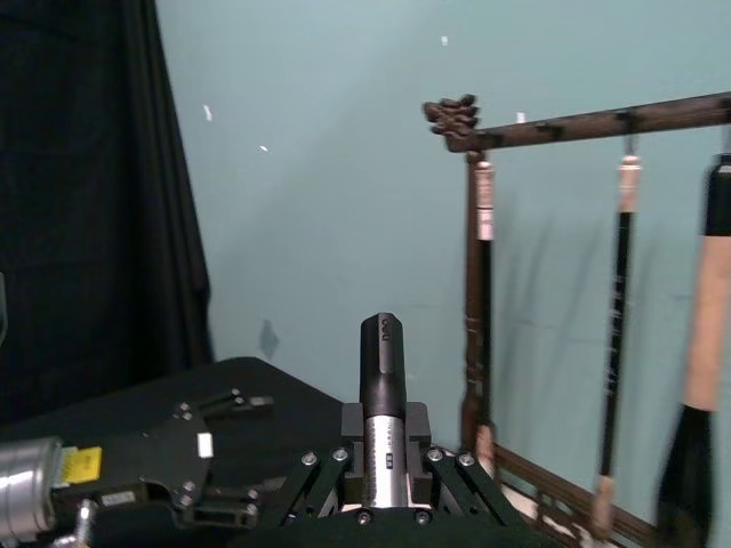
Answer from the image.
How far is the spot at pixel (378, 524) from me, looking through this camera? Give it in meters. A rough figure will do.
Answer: 0.11m
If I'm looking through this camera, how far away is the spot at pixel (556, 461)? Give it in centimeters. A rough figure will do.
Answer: 40cm
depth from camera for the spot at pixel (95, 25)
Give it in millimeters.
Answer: 792mm
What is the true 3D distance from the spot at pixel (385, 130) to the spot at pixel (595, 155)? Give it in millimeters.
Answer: 226mm
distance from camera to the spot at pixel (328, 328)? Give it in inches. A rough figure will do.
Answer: 24in
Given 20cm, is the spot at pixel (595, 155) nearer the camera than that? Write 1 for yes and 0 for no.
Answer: 0
